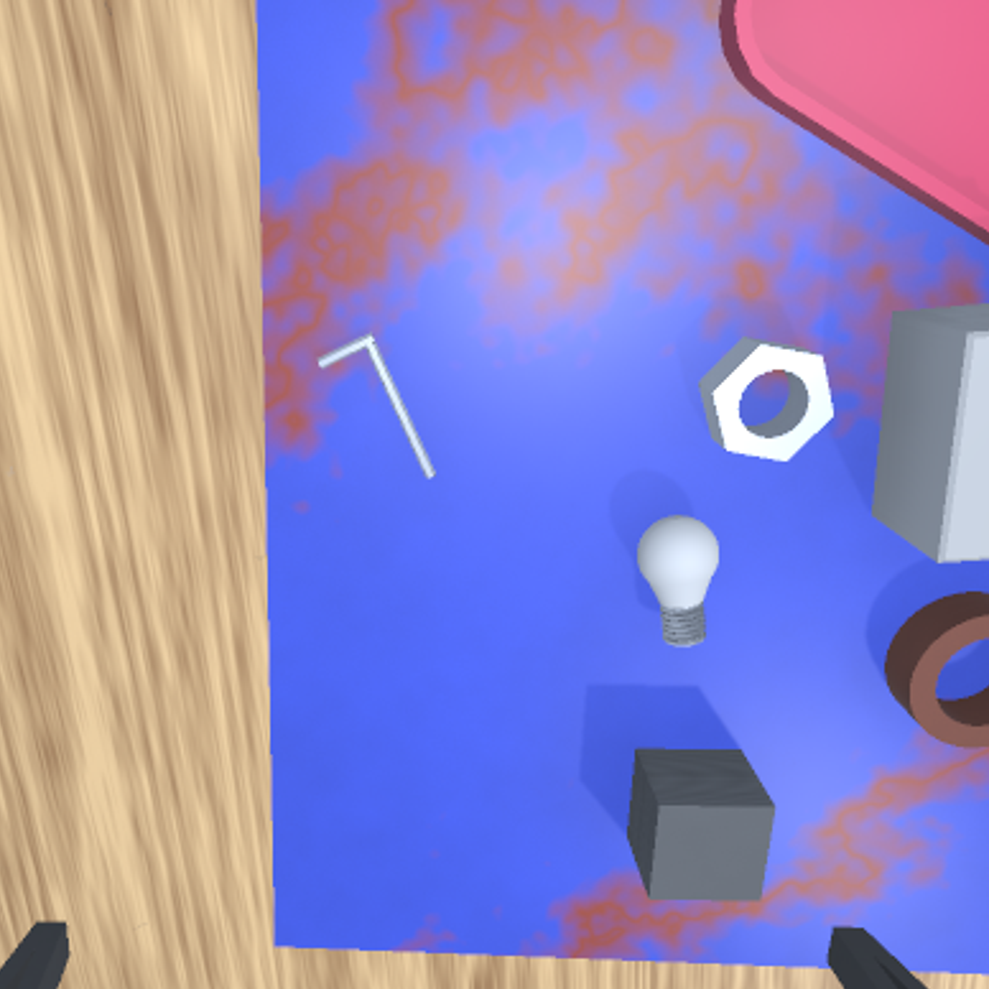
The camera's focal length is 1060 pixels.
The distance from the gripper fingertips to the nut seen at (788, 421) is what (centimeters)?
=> 26.9 cm
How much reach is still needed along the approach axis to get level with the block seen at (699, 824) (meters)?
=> 0.218 m
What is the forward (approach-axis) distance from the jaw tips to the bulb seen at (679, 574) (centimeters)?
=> 22.8 cm
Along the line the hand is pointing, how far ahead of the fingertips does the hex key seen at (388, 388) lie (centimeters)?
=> 25.0 cm
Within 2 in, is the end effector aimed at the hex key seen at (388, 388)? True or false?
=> true
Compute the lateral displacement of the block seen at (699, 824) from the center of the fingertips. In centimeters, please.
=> right by 10.6 cm
